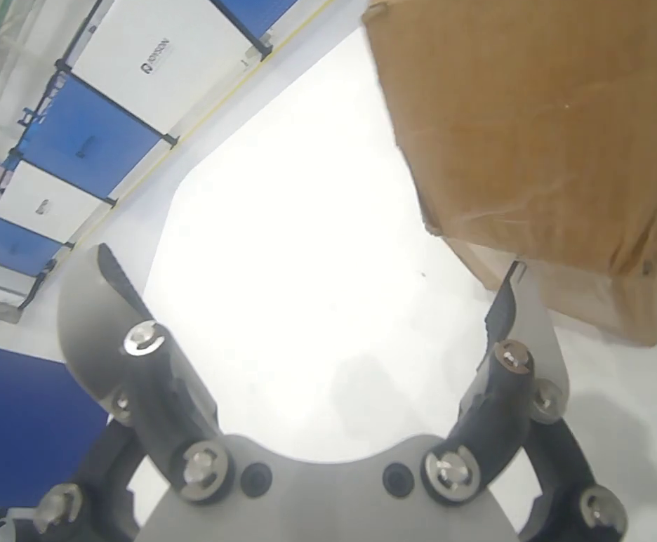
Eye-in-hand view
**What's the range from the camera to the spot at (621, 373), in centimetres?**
about 13.9 cm

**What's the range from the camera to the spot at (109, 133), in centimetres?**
about 353.4 cm

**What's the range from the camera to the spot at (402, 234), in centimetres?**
about 24.8 cm

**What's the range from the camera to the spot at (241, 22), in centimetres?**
about 274.8 cm

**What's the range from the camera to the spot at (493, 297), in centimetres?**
about 18.8 cm

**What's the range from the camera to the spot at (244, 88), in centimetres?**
about 299.6 cm

